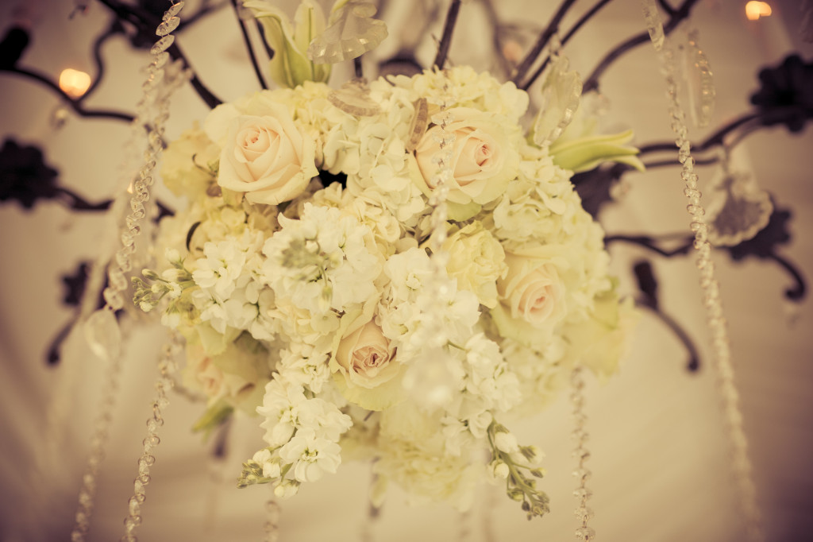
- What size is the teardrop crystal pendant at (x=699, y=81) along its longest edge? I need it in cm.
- The physical length of the teardrop crystal pendant at (x=699, y=81) comes to roughly 8.3 centimeters.
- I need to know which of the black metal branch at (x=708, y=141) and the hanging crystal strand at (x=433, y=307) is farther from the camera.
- Of the two, the black metal branch at (x=708, y=141) and the hanging crystal strand at (x=433, y=307), the farther is the black metal branch.
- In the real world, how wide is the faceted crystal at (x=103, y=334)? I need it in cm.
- The true width of the faceted crystal at (x=103, y=334) is 3.0 centimeters.
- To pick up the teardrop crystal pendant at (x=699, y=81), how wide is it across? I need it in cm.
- The real width of the teardrop crystal pendant at (x=699, y=81) is roughly 2.3 centimeters.
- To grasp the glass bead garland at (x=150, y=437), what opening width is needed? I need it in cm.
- Measured across, the glass bead garland at (x=150, y=437) comes to 1.2 centimeters.
